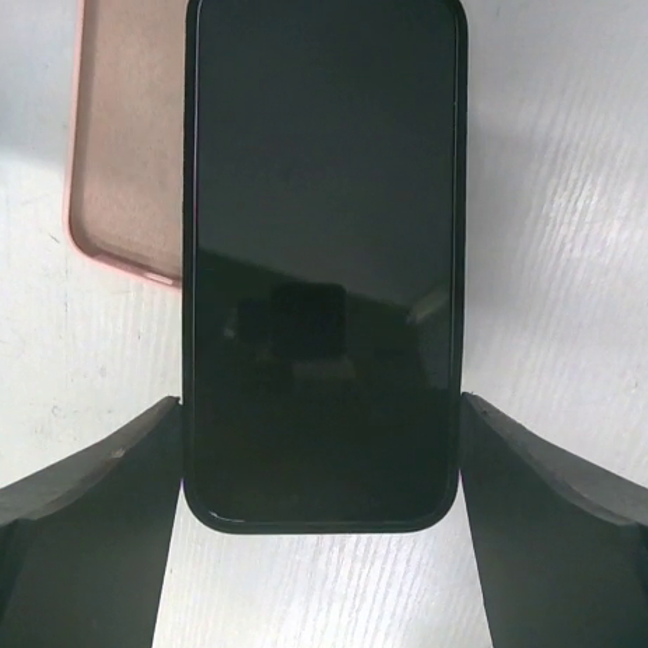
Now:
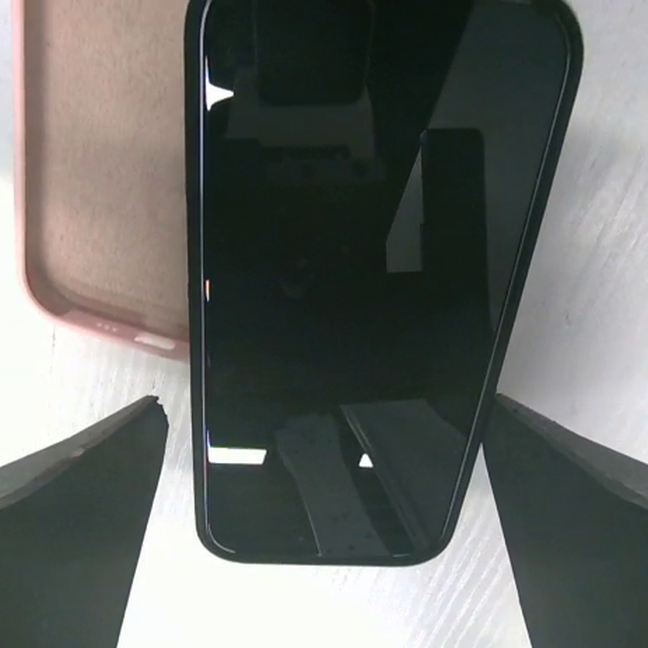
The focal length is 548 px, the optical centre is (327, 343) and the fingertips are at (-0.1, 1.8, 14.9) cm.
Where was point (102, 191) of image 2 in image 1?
[127, 164]
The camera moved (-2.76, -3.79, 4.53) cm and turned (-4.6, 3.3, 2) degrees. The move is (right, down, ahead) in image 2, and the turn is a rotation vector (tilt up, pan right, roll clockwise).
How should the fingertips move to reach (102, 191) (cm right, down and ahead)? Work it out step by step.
In image 1: (127, 164)
Lens distortion: small
Without the rotation = (127, 164) rotated by (4.6, -3.3, -2) degrees = (76, 117)
Disparity in y = 117 - 191 = -74 px
Pixels from centre = 117 - 343 = -226 px
Depth = (focal length * move down - pixels from centre * move ahead) / disparity = (548 * (-3.79) - (-226) * 4.53) / (-74) = (-2076.92 - (-1023.78)) / (-74) = -1053.14 / (-74) = 14.2 cm
Right of the camera = (x - centre x) * depth / focal length = (102 - 327) * 14.2 / 548 = -5.8 cm
Down from the camera = (y - centre y) * depth / focal length = (191 - 343) * 14.2 / 548 = -3.9 cm
From the fingertips = (right, down, depth) - fingertips = (-5.8, -3.9, 14.2) - (-0.1, 1.8, 14.9) = (-5.7, -5.7, -0.7) cm
Between the fingers? no
